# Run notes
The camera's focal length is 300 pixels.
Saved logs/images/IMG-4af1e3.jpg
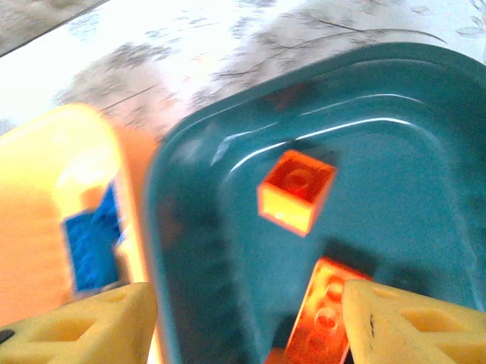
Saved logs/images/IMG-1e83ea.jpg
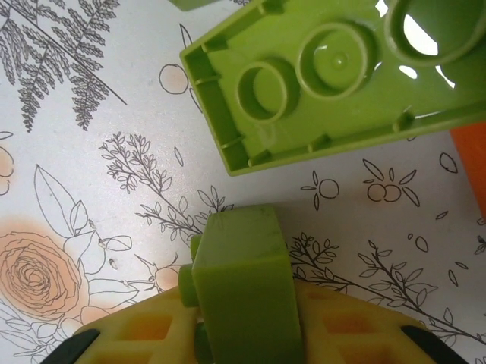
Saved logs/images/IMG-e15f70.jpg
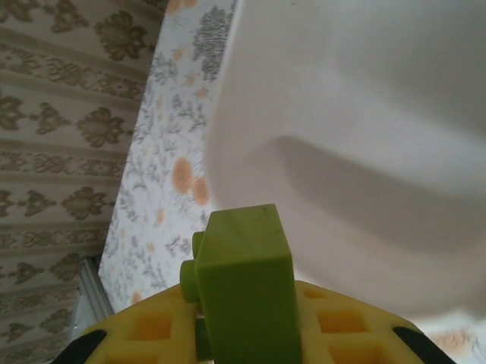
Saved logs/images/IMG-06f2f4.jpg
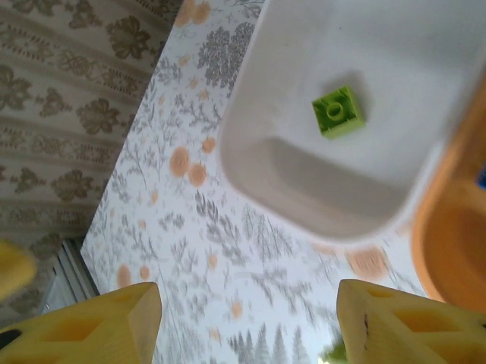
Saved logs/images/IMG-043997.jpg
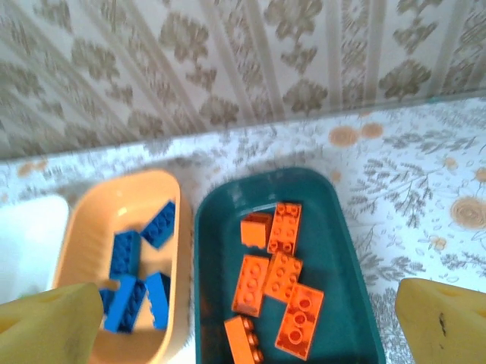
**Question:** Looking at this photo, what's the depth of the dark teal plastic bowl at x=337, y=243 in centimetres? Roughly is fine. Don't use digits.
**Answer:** thirty-three centimetres

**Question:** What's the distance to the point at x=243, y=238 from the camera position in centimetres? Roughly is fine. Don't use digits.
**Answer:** thirty-seven centimetres

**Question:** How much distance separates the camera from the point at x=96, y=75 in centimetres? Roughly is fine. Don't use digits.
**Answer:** forty-four centimetres

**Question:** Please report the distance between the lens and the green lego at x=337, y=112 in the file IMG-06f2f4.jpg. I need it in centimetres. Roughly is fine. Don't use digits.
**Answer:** twenty-four centimetres

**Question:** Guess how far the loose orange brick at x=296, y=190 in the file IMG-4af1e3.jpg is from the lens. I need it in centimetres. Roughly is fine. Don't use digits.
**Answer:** sixteen centimetres

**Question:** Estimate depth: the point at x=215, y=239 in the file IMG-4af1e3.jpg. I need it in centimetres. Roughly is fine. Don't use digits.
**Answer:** twenty centimetres

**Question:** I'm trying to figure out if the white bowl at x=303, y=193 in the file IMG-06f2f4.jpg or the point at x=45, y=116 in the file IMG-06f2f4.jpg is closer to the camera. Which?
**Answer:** the white bowl at x=303, y=193 in the file IMG-06f2f4.jpg

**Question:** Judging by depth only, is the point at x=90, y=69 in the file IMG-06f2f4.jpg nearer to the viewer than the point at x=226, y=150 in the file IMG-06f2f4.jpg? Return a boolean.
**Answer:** false

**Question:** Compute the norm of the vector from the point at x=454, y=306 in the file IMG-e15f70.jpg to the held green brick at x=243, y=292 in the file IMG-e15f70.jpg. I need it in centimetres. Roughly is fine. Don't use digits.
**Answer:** fourteen centimetres

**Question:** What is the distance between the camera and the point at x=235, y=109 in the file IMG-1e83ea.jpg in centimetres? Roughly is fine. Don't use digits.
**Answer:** seven centimetres

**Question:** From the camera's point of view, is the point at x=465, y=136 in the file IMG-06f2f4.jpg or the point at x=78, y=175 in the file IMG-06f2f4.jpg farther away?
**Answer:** the point at x=78, y=175 in the file IMG-06f2f4.jpg

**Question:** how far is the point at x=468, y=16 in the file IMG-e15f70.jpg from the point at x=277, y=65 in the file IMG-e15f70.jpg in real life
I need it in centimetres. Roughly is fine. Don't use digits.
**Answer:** ten centimetres

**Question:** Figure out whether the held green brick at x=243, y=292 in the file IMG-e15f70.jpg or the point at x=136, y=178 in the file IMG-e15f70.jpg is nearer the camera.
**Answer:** the held green brick at x=243, y=292 in the file IMG-e15f70.jpg

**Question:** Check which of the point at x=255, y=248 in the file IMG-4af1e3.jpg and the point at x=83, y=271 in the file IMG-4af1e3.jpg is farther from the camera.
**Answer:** the point at x=83, y=271 in the file IMG-4af1e3.jpg

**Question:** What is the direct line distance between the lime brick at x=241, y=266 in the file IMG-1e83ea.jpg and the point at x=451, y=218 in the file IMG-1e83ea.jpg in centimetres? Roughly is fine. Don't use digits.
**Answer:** six centimetres

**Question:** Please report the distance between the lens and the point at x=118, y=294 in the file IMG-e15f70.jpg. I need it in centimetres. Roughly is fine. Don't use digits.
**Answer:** forty-five centimetres

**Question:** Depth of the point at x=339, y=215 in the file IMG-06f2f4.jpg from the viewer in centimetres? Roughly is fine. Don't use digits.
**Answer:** twenty-five centimetres

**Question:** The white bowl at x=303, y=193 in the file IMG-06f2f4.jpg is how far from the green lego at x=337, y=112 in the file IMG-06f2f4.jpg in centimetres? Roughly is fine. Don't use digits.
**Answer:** eight centimetres

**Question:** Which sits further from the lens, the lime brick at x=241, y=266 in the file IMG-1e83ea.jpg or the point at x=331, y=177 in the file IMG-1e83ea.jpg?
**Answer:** the point at x=331, y=177 in the file IMG-1e83ea.jpg

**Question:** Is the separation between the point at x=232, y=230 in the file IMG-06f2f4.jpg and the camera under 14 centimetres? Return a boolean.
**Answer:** false

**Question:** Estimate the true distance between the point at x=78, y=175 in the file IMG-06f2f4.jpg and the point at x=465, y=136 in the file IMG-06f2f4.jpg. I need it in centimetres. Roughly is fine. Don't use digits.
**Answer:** fifty-eight centimetres

